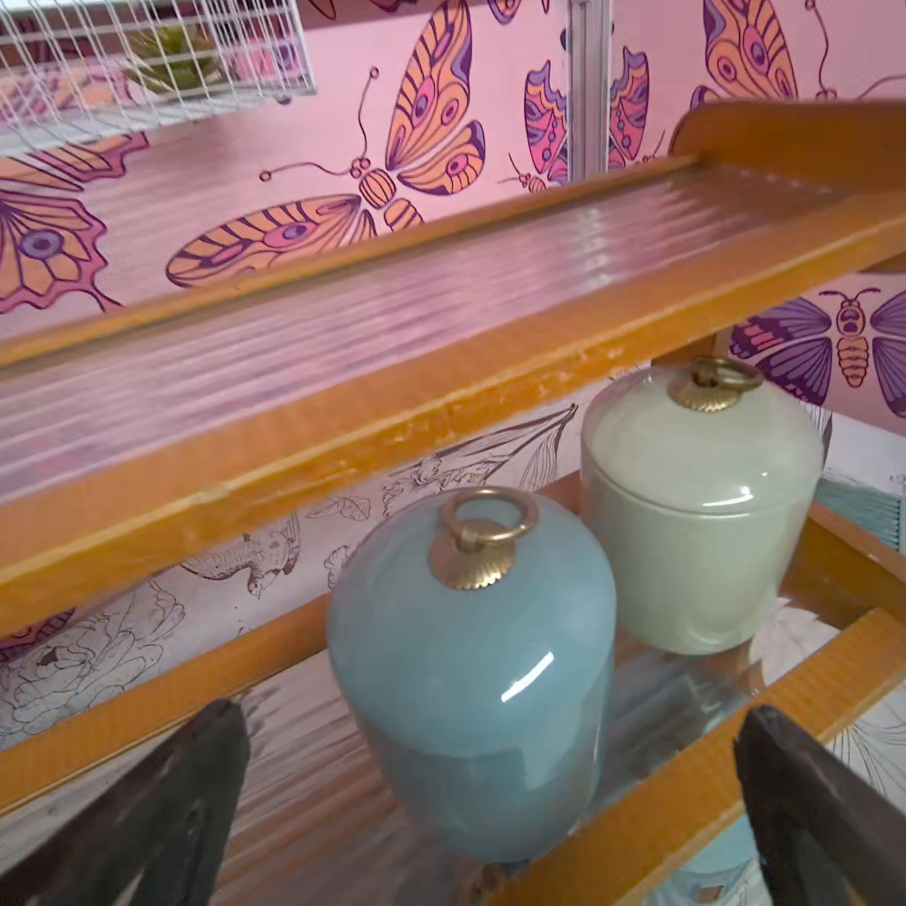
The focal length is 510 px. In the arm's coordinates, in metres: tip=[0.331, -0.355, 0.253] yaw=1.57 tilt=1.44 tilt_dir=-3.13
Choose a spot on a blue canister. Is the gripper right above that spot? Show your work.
Blue canister: at (476, 667)
Where the gripper would land: (528, 896)
Error right in the image: about -0.006 m
Error up in the image: about 0.017 m
Image right, in the arm's axes = (cos(yaw), sin(yaw)) = (cos(1.57), sin(1.57)) = (0.001, 1.000)
Image up, in the arm's axes = (-sin(yaw), cos(yaw)) = (-1.000, 0.001)
Move = error right * image right + error up * image up = -0.006 * (0.001, 1.000) + 0.017 * (-1.000, 0.001) = (-0.017, -0.006) m
New position = tip + move = (0.331, -0.355) + (-0.017, -0.006) = (0.314, -0.361) m
Distance to move = sqrt((-0.017)^2 + (-0.006)^2) = 0.018 m
Lined up (within 0.02 m)? 0.018 < 0.02, so yes
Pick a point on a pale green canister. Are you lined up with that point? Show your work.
Pale green canister: at (697, 540)
Where the gripper would land: (528, 896)
Error right in the image: about 0.059 m
Error up in the image: about 0.061 m
Image right, in the arm's axes = (cos(yaw), sin(yaw)) = (cos(1.57), sin(1.57)) = (0.001, 1.000)
Image up, in the arm's axes = (-sin(yaw), cos(yaw)) = (-1.000, 0.001)
Move = error right * image right + error up * image up = 0.059 * (0.001, 1.000) + 0.061 * (-1.000, 0.001) = (-0.061, 0.059) m
New position = tip + move = (0.331, -0.355) + (-0.061, 0.059) = (0.270, -0.296) m
Distance to move = sqrt((-0.061)^2 + 0.059^2) = 0.085 m
Lined up (within 0.02 m)? 0.085 >= 0.02, so no
